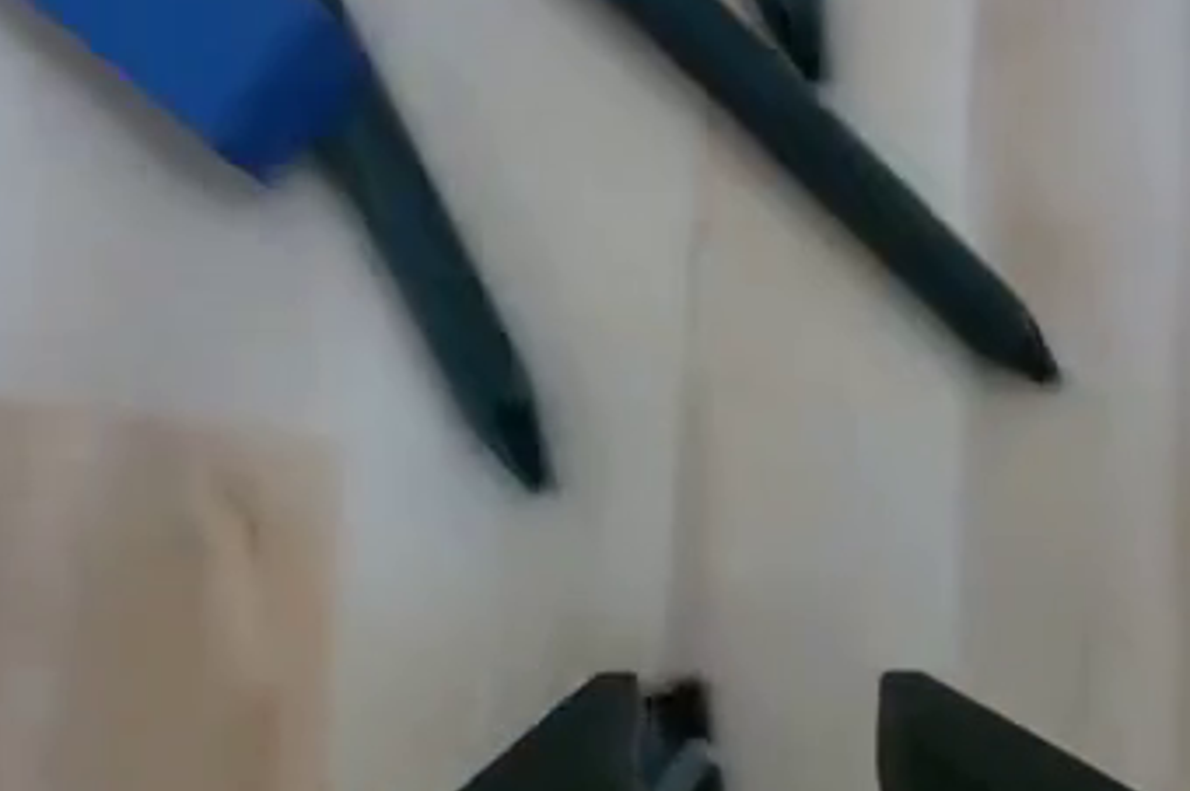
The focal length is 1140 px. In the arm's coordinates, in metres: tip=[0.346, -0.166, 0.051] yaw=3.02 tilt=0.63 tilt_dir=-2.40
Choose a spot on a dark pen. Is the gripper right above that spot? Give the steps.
Dark pen: pixel (376, 166)
Going straight down, the gripper lands at: (588, 703)
Error right in the picture: about -0.031 m
Error up in the picture: about 0.067 m
Picture right, in the arm's axes = (cos(yaw), sin(yaw)) = (cos(3.02), sin(3.02)) = (-0.993, 0.121)
Picture up, in the arm's axes = (-sin(yaw), cos(yaw)) = (-0.121, -0.993)
Move = error right * picture right + error up * picture up = -0.031 * (-0.993, 0.121) + 0.067 * (-0.121, -0.993) = (0.023, -0.070) m
Goal = tip + move = (0.346, -0.166) + (0.023, -0.070) = (0.369, -0.236) m
Distance to move = sqrt(0.023^2 + (-0.070)^2) = 0.074 m
Lined up (within 0.02 m)? 0.074 >= 0.02, so no
